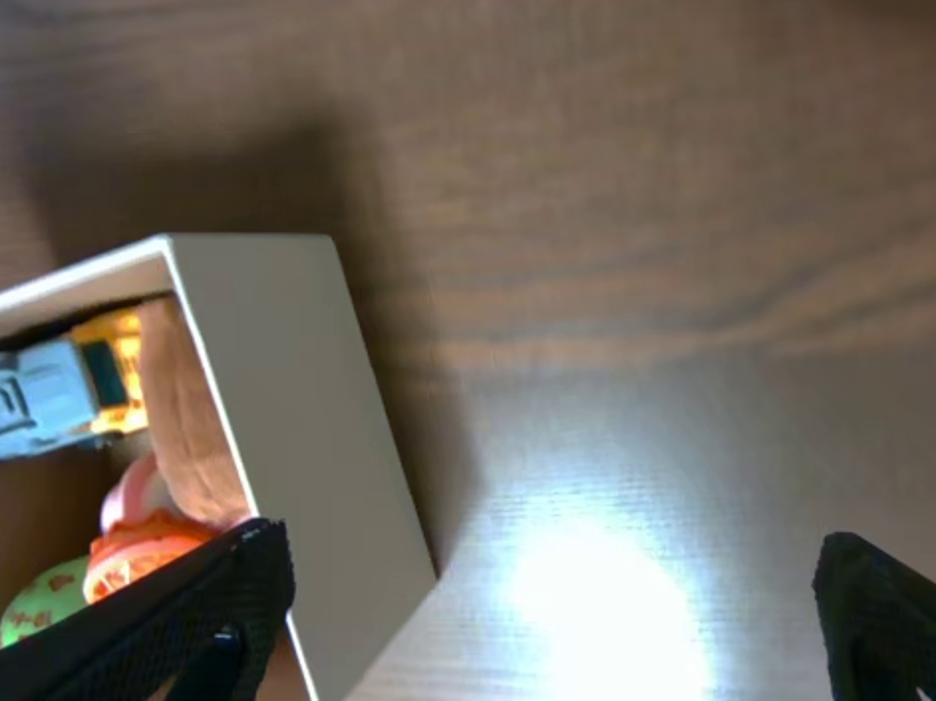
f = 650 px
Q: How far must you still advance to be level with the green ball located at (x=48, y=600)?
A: ~136 millimetres
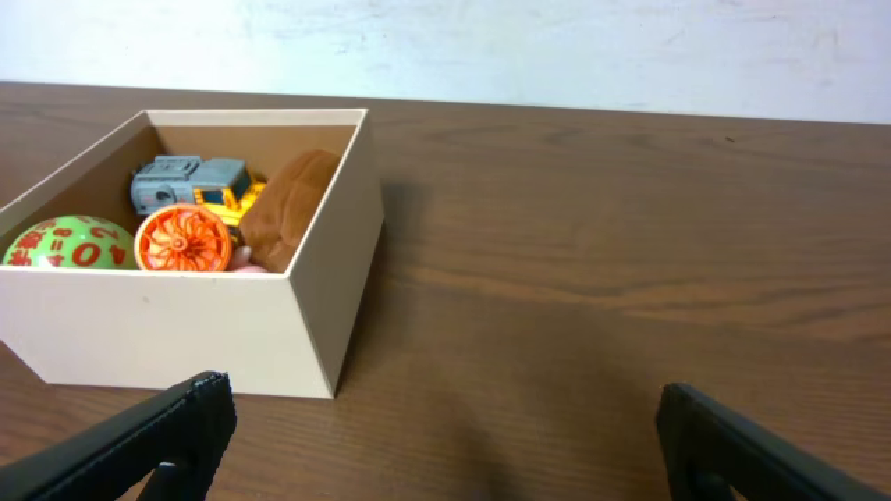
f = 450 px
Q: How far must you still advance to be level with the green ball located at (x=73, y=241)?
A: ~147 millimetres
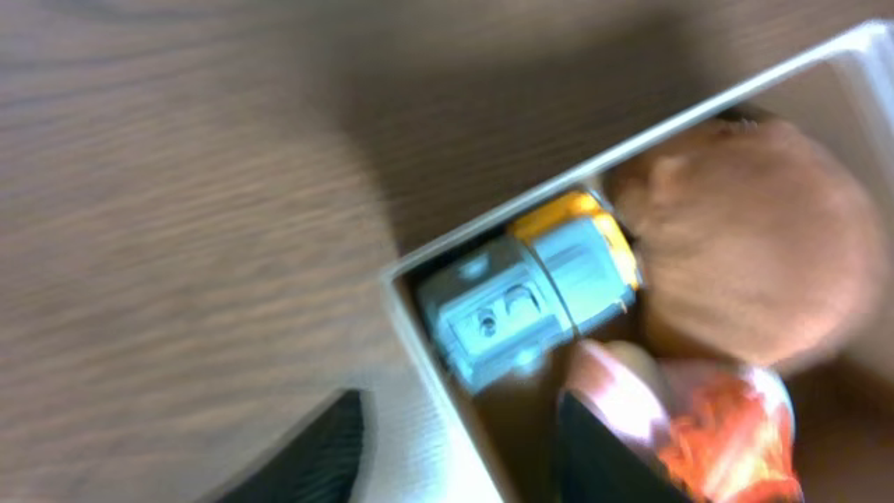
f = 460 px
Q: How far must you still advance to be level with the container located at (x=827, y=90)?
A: ~202 millimetres
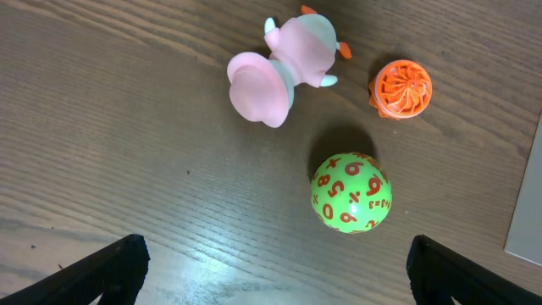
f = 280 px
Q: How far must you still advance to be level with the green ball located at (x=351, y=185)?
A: ~100 millimetres
